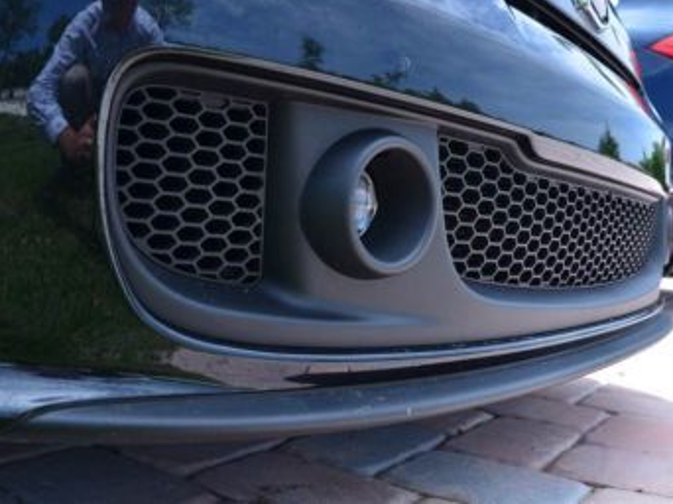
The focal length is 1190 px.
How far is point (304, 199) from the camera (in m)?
1.344
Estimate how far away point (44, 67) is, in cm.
118.4
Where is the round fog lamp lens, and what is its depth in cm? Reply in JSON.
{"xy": [363, 203], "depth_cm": 143.6}
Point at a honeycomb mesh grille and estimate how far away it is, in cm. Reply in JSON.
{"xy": [536, 225], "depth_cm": 177.4}
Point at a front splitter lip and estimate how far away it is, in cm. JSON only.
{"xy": [325, 402], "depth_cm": 133.3}
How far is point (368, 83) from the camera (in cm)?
138.2
